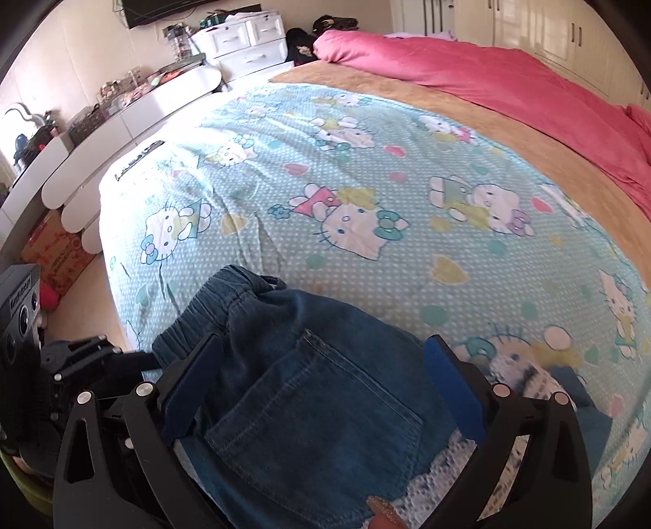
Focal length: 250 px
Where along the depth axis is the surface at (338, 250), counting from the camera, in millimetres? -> 221 millimetres or so.
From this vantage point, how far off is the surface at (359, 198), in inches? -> Around 10.0 inches.
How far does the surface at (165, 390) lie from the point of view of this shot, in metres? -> Approximately 0.065 metres.
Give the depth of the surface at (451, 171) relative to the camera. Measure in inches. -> I'd estimate 10.4 inches.
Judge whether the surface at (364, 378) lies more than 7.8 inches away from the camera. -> no
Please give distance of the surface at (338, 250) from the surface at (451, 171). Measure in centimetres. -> Somewhere around 18.4 centimetres.
